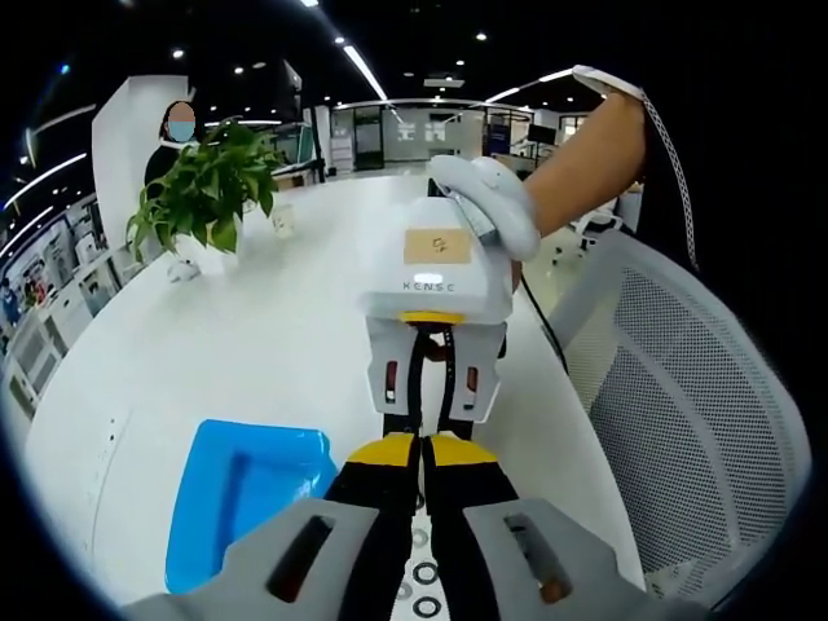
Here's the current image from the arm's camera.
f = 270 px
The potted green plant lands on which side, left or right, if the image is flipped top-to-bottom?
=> left
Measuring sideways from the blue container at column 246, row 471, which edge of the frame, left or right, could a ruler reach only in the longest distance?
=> right
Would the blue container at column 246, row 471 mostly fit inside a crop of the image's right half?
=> no
